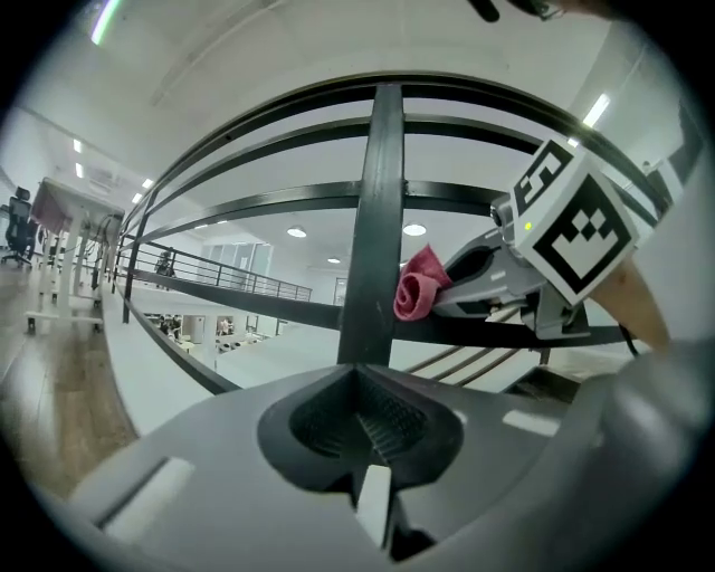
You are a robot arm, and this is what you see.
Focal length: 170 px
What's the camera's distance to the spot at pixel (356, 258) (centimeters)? 18.0cm.
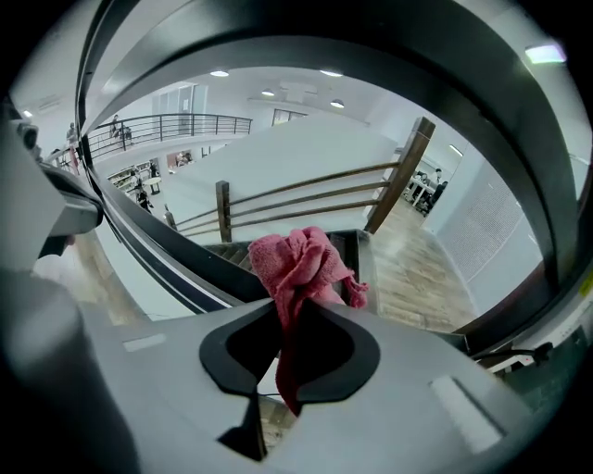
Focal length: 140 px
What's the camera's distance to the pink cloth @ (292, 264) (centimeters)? 9.7cm.
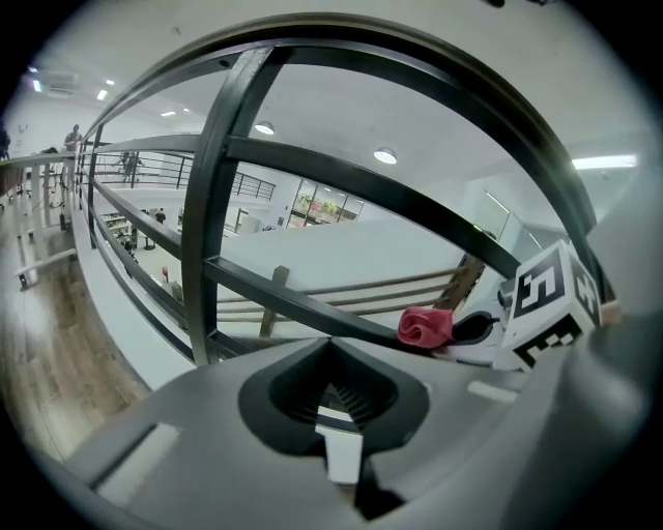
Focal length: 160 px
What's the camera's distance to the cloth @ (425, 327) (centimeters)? 16.4cm.
